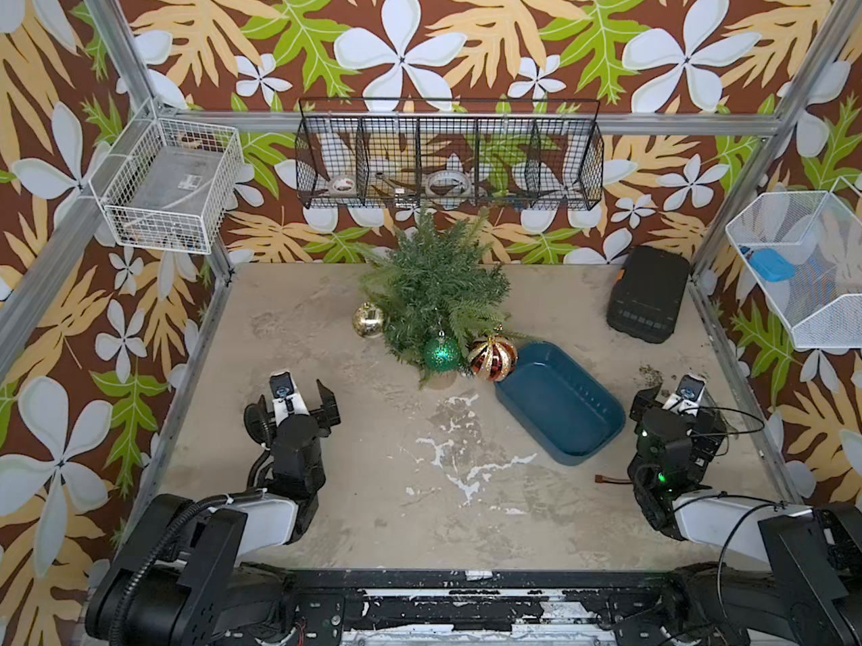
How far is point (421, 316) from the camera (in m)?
0.759
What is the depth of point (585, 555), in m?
0.823
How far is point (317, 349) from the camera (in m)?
1.082
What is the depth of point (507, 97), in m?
0.931
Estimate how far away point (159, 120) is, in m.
0.918
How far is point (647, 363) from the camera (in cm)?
106.2
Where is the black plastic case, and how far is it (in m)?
(648, 289), 1.150 m
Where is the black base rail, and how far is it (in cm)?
(328, 609), 76.3 cm
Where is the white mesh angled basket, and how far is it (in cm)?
(856, 280), 79.5 cm
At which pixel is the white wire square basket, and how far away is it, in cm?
(171, 184), 87.5 cm
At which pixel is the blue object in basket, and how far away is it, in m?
(771, 264), 0.877 m
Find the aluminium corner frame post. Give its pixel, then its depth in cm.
(65, 234), 70.7 cm
